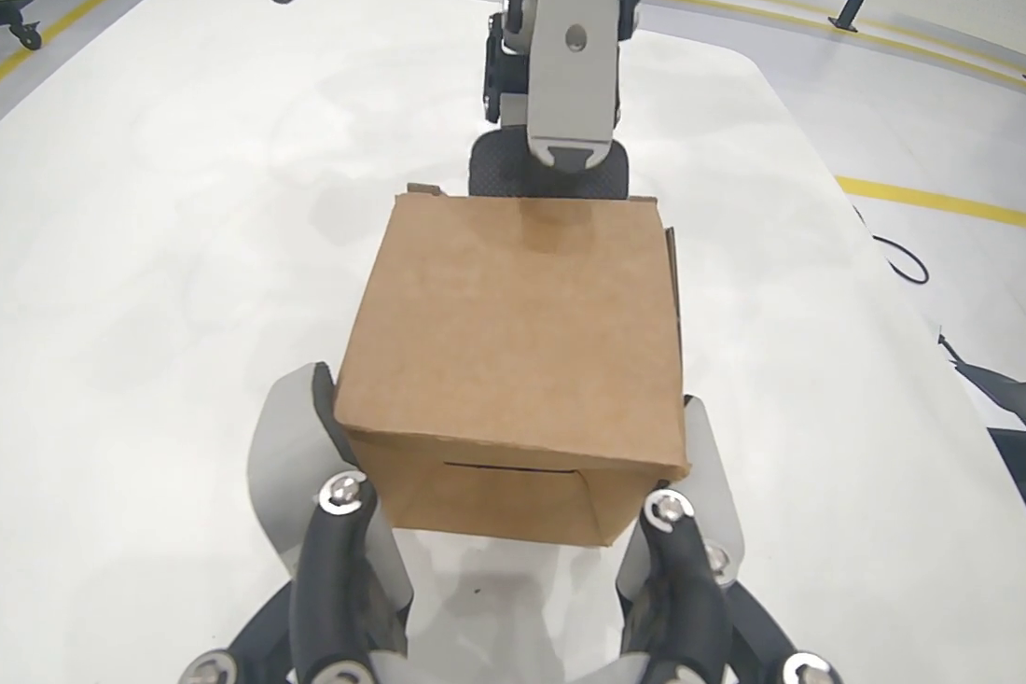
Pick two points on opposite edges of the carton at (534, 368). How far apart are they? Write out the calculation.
Real span ≈ 7.8 cm
Edge pixels: (342, 360), (682, 375)
Span in pixels = sqrt((682 - 342)^2 + (375 - 360)^2) = 340 px
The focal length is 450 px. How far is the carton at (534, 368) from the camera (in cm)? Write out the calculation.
Depth = focal length * real span / span in pixels = 450 * 7.8 / 340 = 10.3 cm
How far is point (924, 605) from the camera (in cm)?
16.8
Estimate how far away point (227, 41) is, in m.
0.33
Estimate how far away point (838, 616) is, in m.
0.16
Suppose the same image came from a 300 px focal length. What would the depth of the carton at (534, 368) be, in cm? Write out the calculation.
Depth = focal length * real span / span in pixels = 300 * 7.8 / 340 = 6.9 cm
